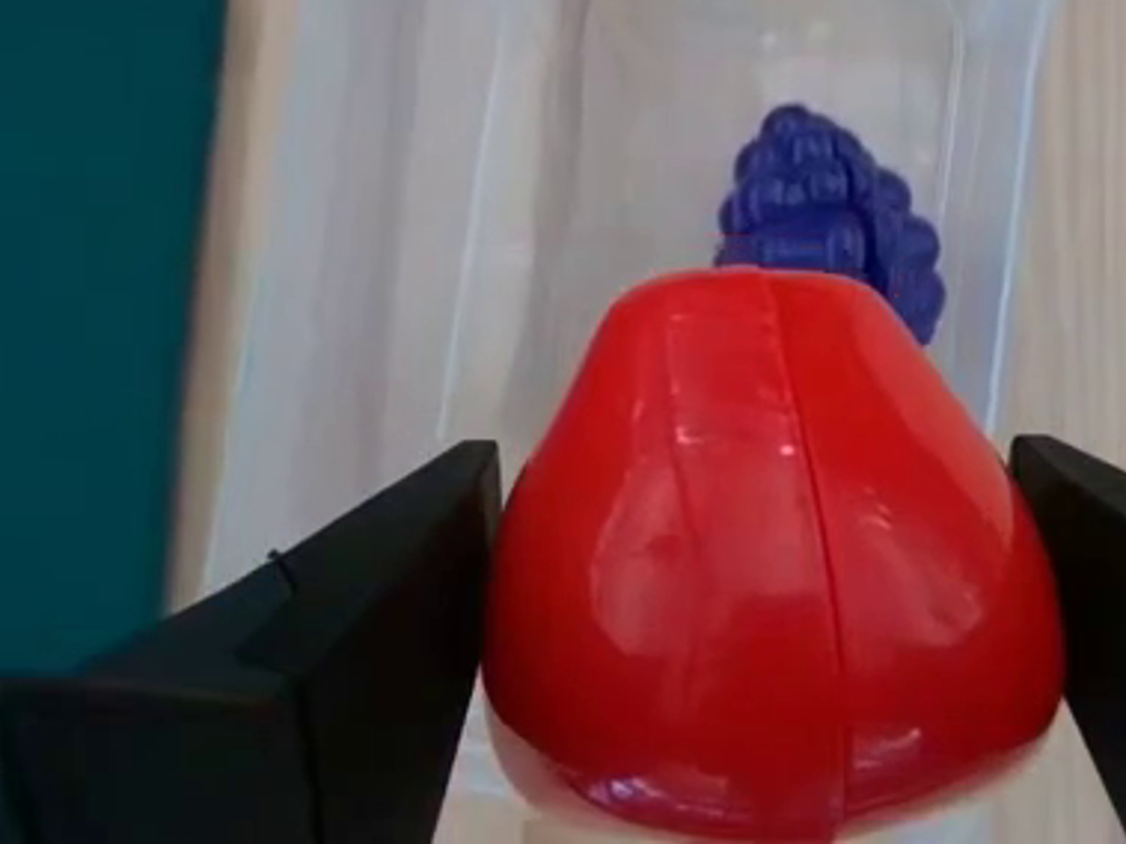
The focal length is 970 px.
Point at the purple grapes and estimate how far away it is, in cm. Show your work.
Pixel: (827, 206)
Opposite edges: (736, 176), (939, 252)
Apparent size = √((939 − 736)² + (252 − 176)²) = 217 px
Actual size ≈ 4.4 cm
Depth = focal length × actual size / apparent size = 970 × 4.4 / 217 = 19.7 cm
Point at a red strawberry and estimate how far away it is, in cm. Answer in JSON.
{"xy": [773, 551], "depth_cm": 7.2}
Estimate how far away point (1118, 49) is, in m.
0.23
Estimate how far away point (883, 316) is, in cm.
9.1
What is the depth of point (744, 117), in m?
0.24
